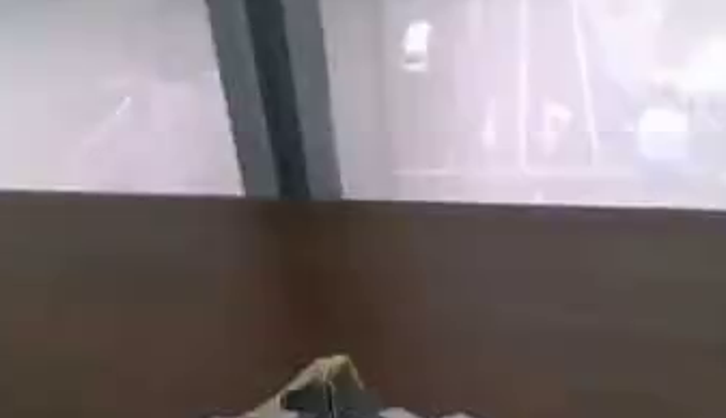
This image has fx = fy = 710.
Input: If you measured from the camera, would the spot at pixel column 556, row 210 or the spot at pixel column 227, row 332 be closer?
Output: The spot at pixel column 227, row 332.
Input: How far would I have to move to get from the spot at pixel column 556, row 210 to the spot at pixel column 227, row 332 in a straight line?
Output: About 0.219 metres.
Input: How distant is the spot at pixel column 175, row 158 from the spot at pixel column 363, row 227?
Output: About 0.316 metres.
